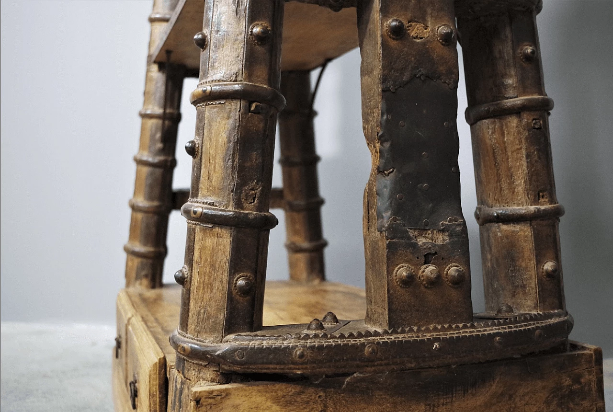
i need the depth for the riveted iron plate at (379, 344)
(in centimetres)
94.3
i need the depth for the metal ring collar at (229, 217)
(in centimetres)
93.9
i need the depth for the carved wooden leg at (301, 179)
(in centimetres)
166.5
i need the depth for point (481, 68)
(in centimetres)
107.4
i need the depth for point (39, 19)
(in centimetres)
226.3
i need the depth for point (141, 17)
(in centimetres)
223.3
